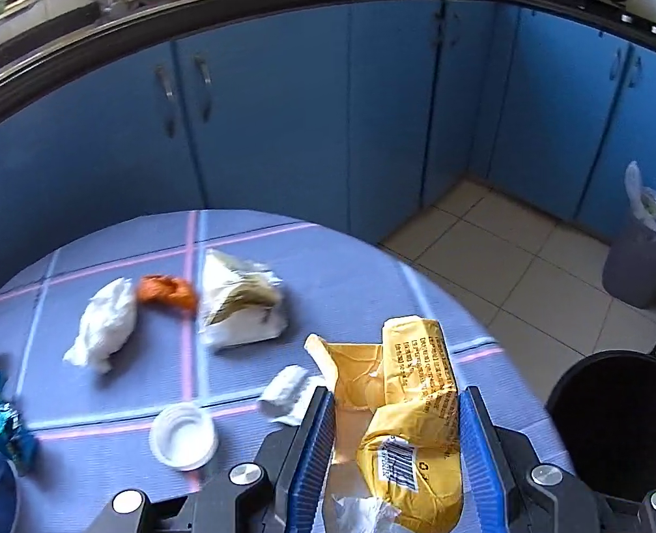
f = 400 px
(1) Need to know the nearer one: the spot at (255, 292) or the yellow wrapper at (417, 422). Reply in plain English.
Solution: From the camera's viewpoint, the closer of the spot at (255, 292) and the yellow wrapper at (417, 422) is the yellow wrapper at (417, 422).
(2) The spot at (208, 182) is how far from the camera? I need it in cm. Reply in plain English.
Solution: Along the camera's viewing axis, the spot at (208, 182) is 65.0 centimetres out.
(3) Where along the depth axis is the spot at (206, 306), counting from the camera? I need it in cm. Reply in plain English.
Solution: The distance from the camera to the spot at (206, 306) is 26.3 centimetres.
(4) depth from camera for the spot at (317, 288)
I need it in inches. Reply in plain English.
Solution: The camera is separated from the spot at (317, 288) by 11.8 inches.
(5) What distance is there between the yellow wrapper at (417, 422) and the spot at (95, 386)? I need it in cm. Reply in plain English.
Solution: The direct distance between the yellow wrapper at (417, 422) and the spot at (95, 386) works out to 24.7 centimetres.
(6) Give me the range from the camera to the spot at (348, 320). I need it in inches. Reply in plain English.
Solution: Seen from the camera, the spot at (348, 320) lies at a depth of 10.9 inches.
